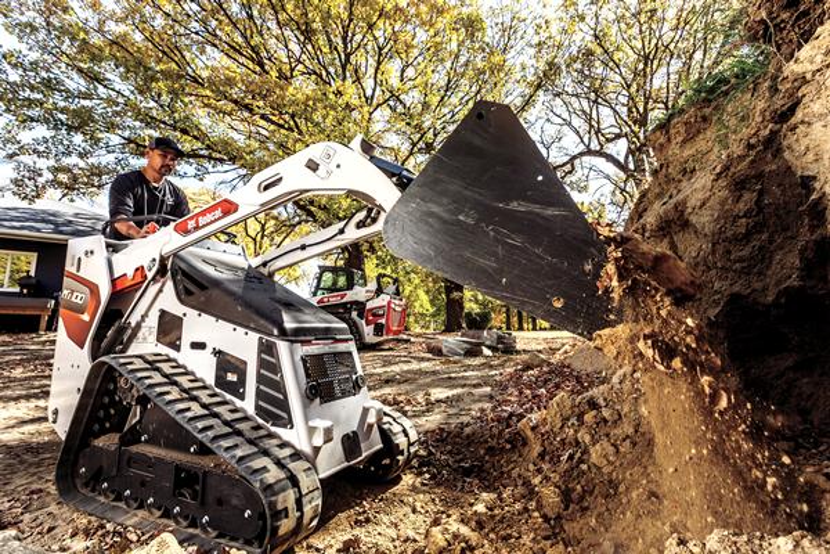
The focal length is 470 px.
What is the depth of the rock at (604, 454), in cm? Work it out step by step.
Edges: (604, 440), (604, 468)
Real size: about 18.8 cm
Apparent size = 468 - 440 = 28 px
Depth = focal length * real size / apparent size = 470 * 18.8 / 28 = 315.6 cm
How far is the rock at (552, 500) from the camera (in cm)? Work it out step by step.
Edges: (551, 485), (551, 518)
Real size: about 20.3 cm
Apparent size = 518 - 485 = 33 px
Depth = focal length * real size / apparent size = 470 * 20.3 / 33 = 289.1 cm
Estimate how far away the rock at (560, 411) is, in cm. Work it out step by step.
Edges: (567, 393), (550, 429)
Real size: about 32.6 cm
Apparent size = sqrt((567 - 550)^2 + (429 - 393)^2) = 40 px
Depth = focal length * real size / apparent size = 470 * 32.6 / 40 = 383.1 cm
